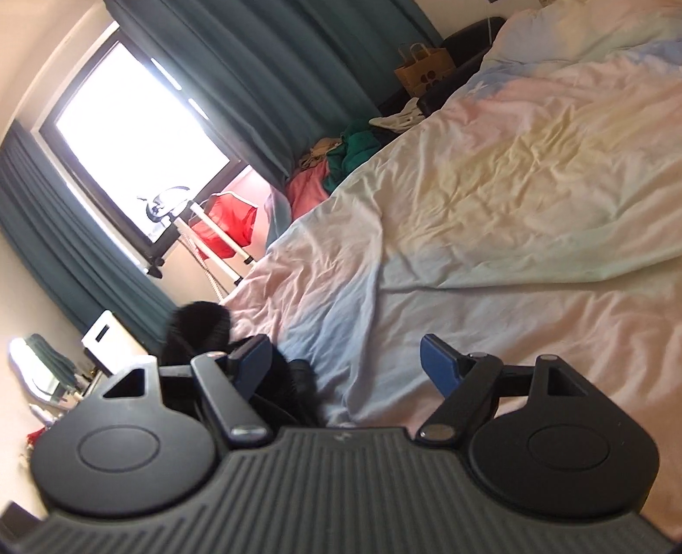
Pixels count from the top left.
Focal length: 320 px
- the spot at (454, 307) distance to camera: 31 centimetres
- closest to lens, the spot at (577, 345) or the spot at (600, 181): the spot at (577, 345)
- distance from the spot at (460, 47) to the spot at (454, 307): 174 centimetres
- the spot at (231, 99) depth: 151 centimetres
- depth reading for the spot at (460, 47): 135 centimetres
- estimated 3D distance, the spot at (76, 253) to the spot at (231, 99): 146 centimetres
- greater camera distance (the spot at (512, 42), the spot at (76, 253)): the spot at (76, 253)
